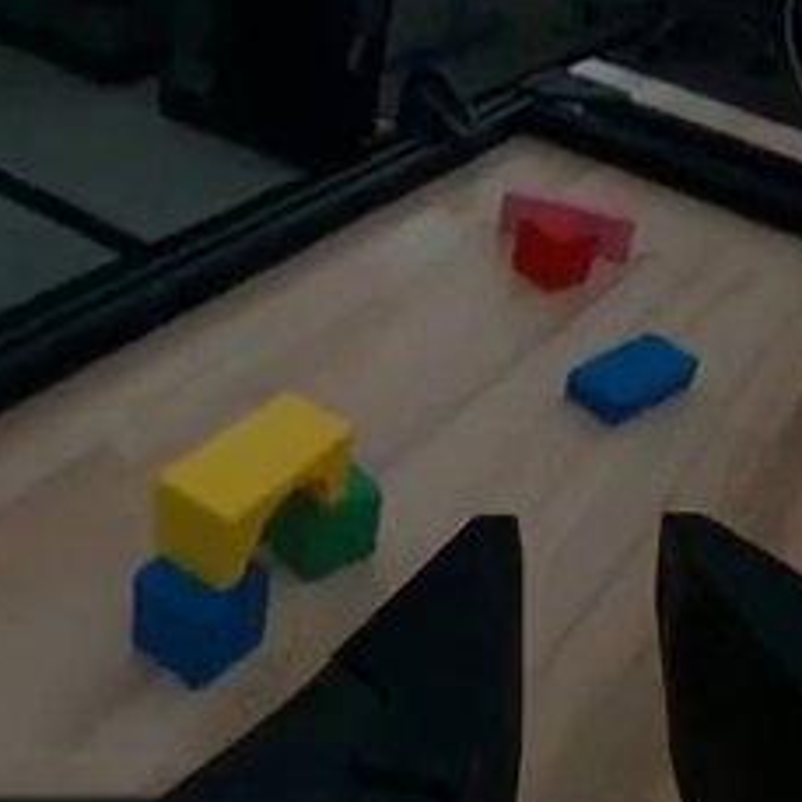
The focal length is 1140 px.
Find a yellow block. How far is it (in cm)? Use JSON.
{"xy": [278, 453], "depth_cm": 34.9}
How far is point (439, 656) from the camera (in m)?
0.074
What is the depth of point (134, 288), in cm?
49.4
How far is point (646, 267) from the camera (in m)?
0.627
